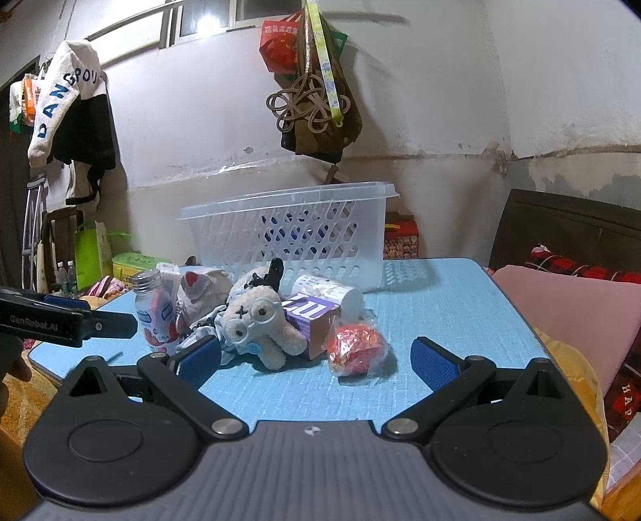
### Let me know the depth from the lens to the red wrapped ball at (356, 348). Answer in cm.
19.6

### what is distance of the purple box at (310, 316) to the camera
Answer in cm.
22.5

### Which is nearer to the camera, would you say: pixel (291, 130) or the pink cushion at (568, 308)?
pink cushion at (568, 308)

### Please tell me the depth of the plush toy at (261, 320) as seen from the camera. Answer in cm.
20.5

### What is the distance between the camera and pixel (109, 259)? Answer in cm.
112.0

